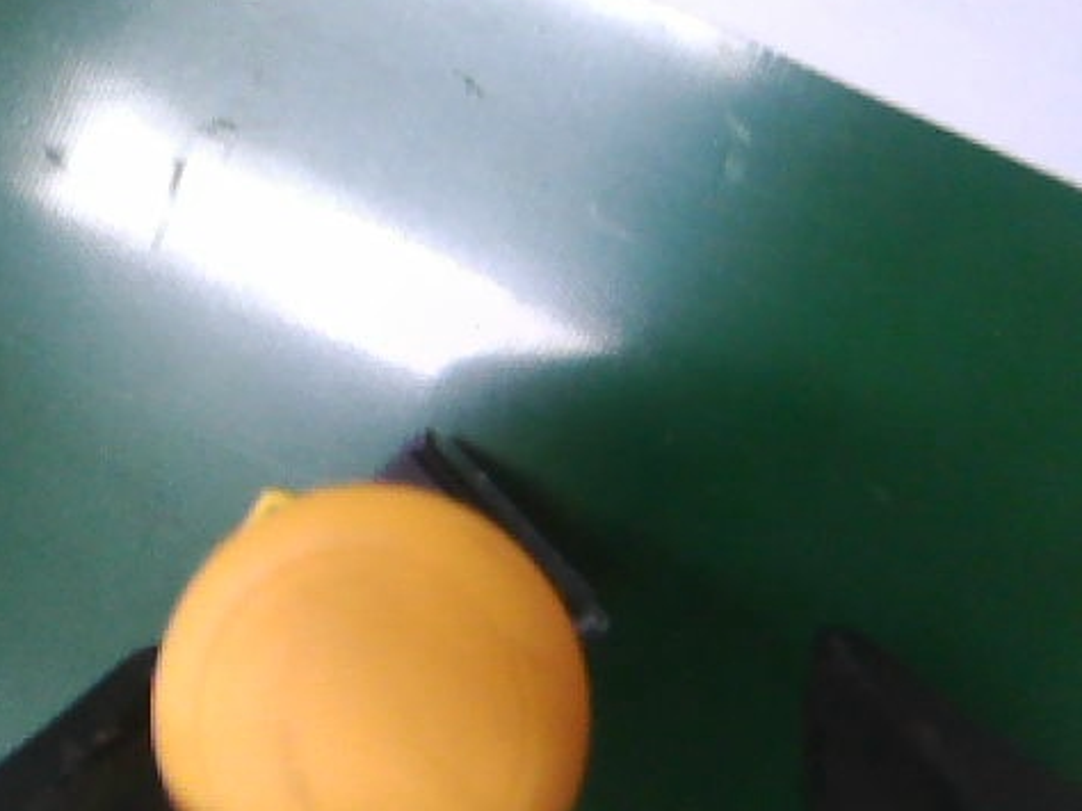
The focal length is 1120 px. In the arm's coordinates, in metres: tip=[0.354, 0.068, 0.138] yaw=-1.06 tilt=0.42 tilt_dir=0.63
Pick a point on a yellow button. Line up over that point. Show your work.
Yellow button: pixel (373, 686)
Where the gripper would land: (520, 727)
Offset right in the image ~ -0.009 m
Offset up in the image ~ 0.011 m
Image right, in the arm's axes = (cos(yaw), sin(yaw)) = (cos(-1.06), sin(-1.06)) = (0.489, -0.872)
Image up, in the arm's axes = (-sin(yaw), cos(yaw)) = (0.872, 0.489)
Move = offset right * image right + offset up * image up = -0.009 * (0.489, -0.872) + 0.011 * (0.872, 0.489) = (0.005, 0.013) m
Goal = tip + move = (0.354, 0.068) + (0.005, 0.013) = (0.359, 0.081) m
Length of the move = sqrt(0.005**2 + 0.013**2) = 0.014 m
Lined up before the move (within 0.02 m)? 0.014 < 0.02, so yes
